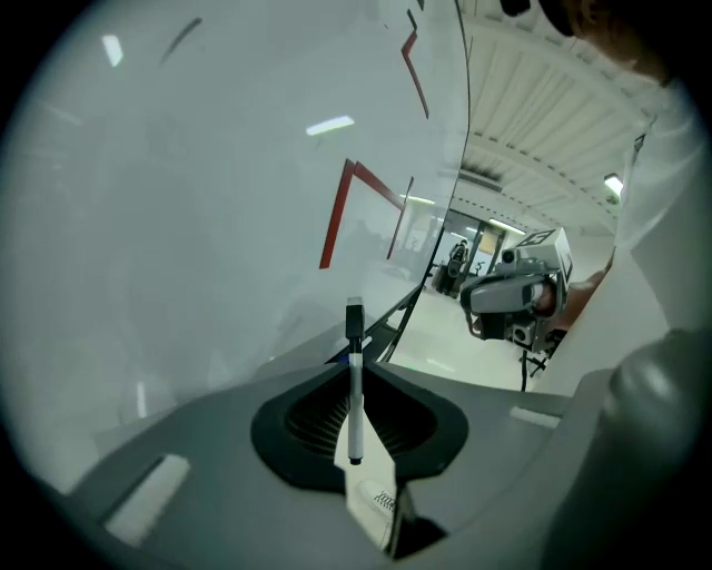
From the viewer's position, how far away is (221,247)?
60 millimetres

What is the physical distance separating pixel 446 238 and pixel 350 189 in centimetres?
518.2

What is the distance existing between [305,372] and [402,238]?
0.804 ft

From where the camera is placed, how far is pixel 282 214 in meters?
0.079

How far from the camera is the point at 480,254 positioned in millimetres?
4067

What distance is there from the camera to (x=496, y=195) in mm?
2749

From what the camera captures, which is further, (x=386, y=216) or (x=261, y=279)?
(x=386, y=216)

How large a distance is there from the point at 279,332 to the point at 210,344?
0.049m

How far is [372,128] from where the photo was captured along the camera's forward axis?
0.103 m

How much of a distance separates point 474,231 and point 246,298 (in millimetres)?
5528

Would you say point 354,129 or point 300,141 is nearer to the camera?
point 300,141

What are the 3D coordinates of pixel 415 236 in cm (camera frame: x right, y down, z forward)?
(12.8, -9.5, 34.6)

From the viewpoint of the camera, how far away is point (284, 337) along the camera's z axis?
11.8cm

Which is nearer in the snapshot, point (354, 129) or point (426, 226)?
point (354, 129)

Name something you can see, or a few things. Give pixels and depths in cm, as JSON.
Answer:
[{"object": "whiteboard marker", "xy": [356, 406], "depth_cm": 9.8}]

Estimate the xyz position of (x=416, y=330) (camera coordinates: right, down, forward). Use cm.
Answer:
(77.2, 64.0, 204.0)

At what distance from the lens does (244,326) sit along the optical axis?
84 millimetres

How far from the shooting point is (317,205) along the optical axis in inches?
3.81
